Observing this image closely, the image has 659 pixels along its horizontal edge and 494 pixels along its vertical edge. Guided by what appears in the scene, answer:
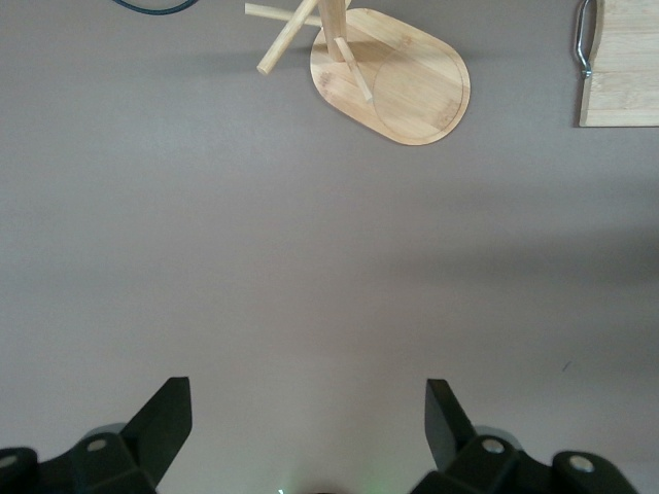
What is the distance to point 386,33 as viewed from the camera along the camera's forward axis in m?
0.516

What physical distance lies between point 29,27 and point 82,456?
26.05 inches

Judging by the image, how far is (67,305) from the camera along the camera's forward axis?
2.067 feet

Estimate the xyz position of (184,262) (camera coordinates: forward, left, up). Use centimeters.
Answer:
(60.6, 22.5, -1.8)

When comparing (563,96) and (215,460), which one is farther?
(215,460)

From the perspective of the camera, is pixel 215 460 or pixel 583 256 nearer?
pixel 583 256

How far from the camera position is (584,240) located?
1.885 ft

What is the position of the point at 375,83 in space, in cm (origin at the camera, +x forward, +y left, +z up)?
(53.0, -5.7, 22.3)

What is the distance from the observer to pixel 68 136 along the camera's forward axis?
56.9 cm

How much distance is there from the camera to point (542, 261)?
58.4 cm

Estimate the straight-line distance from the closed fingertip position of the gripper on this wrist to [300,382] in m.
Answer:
0.505

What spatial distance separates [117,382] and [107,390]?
0.026 m

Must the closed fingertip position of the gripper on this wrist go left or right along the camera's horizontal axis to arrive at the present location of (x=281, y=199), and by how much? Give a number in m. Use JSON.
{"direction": "left", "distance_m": 0.064}

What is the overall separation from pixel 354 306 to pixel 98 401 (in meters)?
0.466

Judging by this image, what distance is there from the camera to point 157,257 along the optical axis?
0.606 meters

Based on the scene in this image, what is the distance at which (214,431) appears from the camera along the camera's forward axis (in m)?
0.673

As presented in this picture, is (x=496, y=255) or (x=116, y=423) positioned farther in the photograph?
(x=116, y=423)

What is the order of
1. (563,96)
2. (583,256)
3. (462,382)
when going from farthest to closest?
(462,382)
(583,256)
(563,96)

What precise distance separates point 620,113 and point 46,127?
2.589ft

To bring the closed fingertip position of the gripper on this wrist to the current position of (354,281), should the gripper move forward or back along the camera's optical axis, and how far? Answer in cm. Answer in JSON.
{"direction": "forward", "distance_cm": 43.8}

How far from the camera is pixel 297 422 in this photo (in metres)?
0.663

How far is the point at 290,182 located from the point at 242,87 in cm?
14.4

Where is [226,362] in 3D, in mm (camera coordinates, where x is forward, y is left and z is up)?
(642, 172, -180)

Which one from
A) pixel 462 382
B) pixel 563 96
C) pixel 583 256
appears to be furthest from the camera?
pixel 462 382

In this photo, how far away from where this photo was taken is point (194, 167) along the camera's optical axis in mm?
573

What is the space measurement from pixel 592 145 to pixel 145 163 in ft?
2.063

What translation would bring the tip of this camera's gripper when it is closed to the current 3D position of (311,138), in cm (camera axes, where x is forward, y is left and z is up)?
(39.3, 1.9, 22.0)
